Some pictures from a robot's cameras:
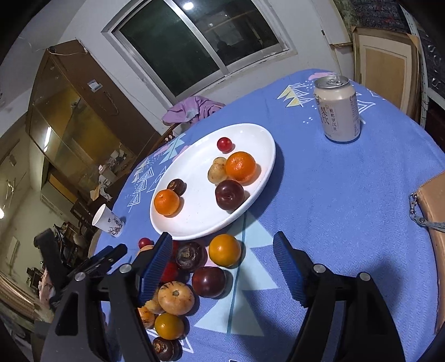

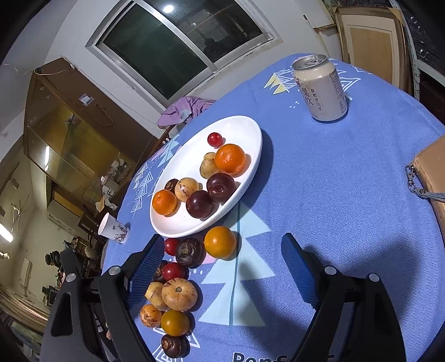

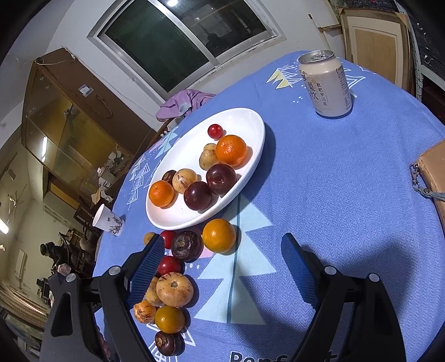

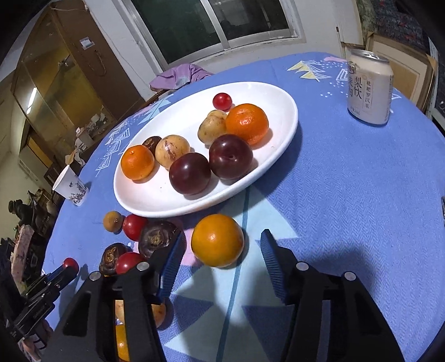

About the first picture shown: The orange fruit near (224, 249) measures 0.038 metres across.
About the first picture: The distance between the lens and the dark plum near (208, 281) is 0.159 metres.
